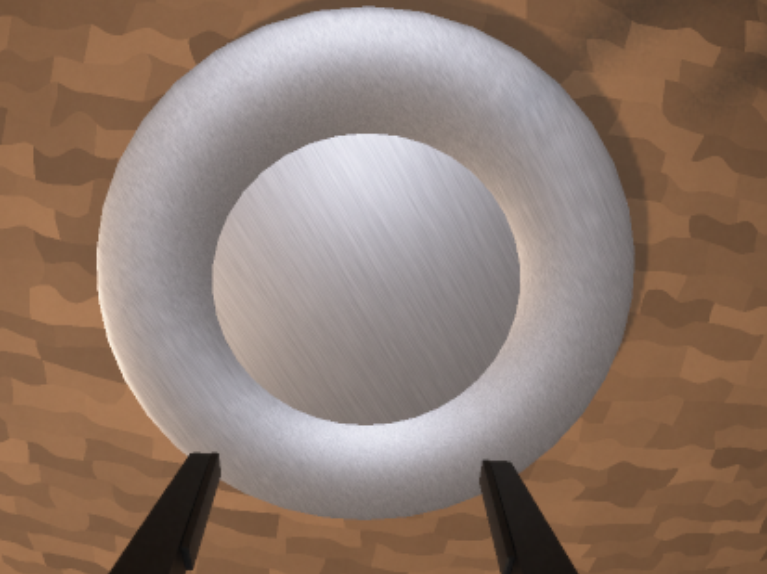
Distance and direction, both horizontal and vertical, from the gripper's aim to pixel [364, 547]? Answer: right: 0.2 inches; down: 6.0 inches
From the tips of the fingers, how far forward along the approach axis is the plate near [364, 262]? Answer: 4.9 inches
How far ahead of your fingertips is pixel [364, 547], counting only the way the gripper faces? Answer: 4.7 inches
